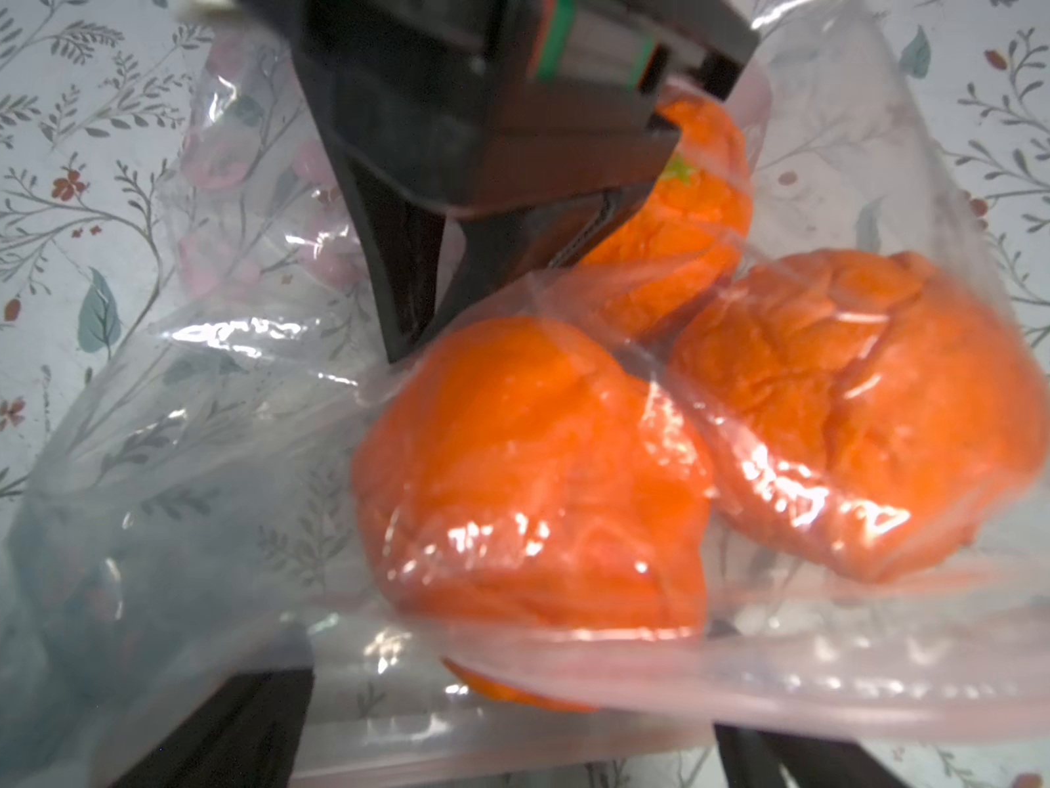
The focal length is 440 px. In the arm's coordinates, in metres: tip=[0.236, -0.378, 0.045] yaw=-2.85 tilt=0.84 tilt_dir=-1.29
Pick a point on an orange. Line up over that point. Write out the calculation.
Orange: pixel (874, 387)
Spot straight below the gripper: (504, 628)
Gap right in the picture ≈ 0.068 m
Gap up in the picture ≈ 0.043 m
Picture right, in the arm's axes = (cos(yaw), sin(yaw)) = (cos(-2.85), sin(-2.85)) = (-0.958, -0.287)
Picture up, in the arm's axes = (-sin(yaw), cos(yaw)) = (0.287, -0.958)
Move = gap right × picture right + gap up × picture up = 0.068 × (-0.958, -0.287) + 0.043 × (0.287, -0.958) = (-0.053, -0.061) m
New position = tip + move = (0.236, -0.378) + (-0.053, -0.061) = (0.183, -0.439) m
Length of the move = √((-0.053)² + (-0.061)²) = 0.081 m
Lined up already (within 0.02 m)? 0.081 ≥ 0.02, so no
